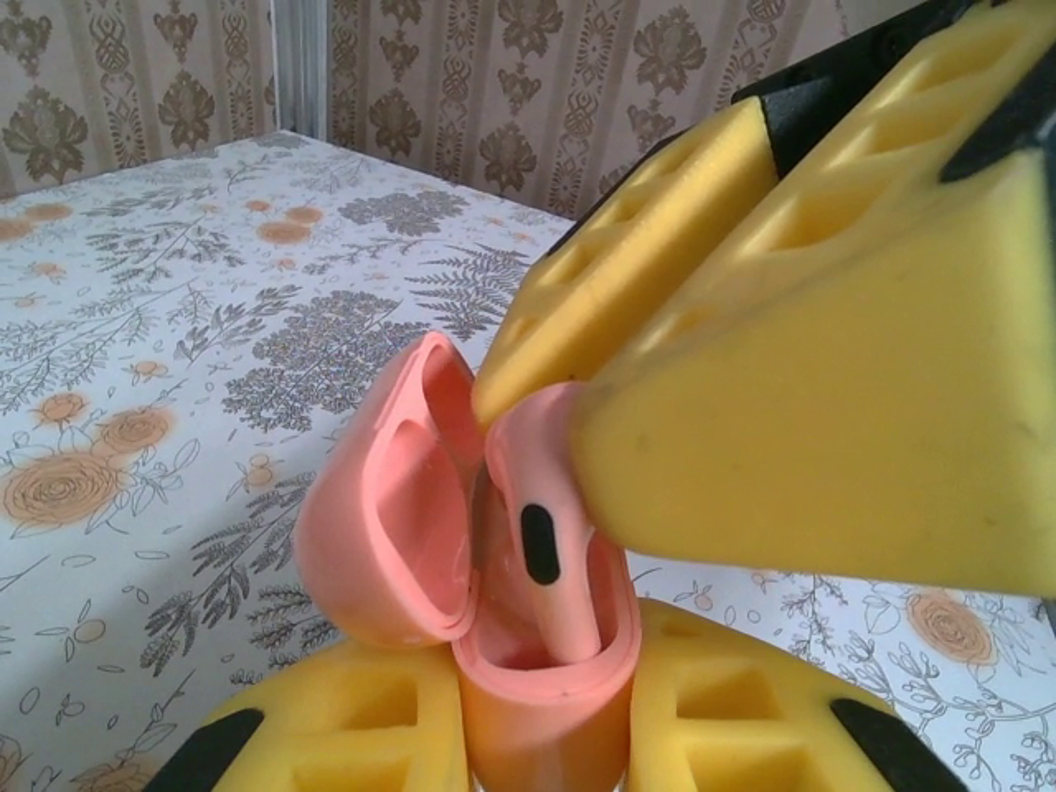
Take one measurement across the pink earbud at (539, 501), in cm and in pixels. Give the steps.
Actual size ≈ 2.8 cm
Endpoints: (530, 396), (554, 660)
Apparent size = √((554 - 530)² + (660 - 396)²) = 265 px
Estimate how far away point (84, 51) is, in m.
0.517
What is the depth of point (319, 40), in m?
0.699
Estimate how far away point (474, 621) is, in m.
0.069
